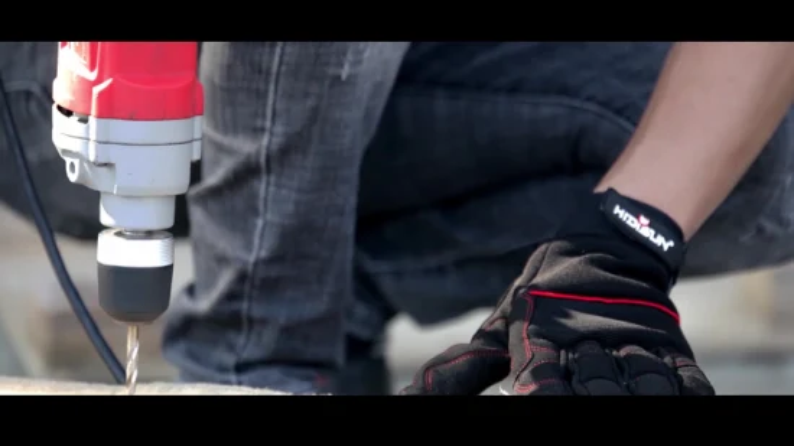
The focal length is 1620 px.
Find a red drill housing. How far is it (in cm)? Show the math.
Pixel: (129, 80)
Edges: (57, 77), (199, 84)
Size in the image = sqrt((199 - 57)^2 + (84 - 77)^2) = 142 px
Real size: about 7.3 cm
Depth = focal length * real size / size in the image = 1620 * 7.3 / 142 = 83.3 cm
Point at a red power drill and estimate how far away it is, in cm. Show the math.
Pixel: (130, 160)
Edges: (124, 42), (133, 388)
Size in the image = sqrt((133 - 124)^2 + (388 - 42)^2) = 346 px
Real size: about 17.9 cm
Depth = focal length * real size / size in the image = 1620 * 17.9 / 346 = 83.8 cm
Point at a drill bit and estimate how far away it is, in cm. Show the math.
Pixel: (132, 358)
Edges: (132, 394), (133, 325)
Size in the image = sqrt((133 - 132)^2 + (394 - 325)^2) = 69 px
Real size: about 3.8 cm
Depth = focal length * real size / size in the image = 1620 * 3.8 / 69 = 89.2 cm
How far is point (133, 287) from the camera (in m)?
0.85
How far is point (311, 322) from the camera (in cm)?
118.8
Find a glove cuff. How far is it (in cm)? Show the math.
Pixel: (630, 225)
Edges: (578, 207), (685, 247)
Size in the image = sqrt((685 - 578)^2 + (247 - 207)^2) = 114 px
Real size: about 6.5 cm
Depth = focal length * real size / size in the image = 1620 * 6.5 / 114 = 92.4 cm
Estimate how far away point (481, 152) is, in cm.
128.2
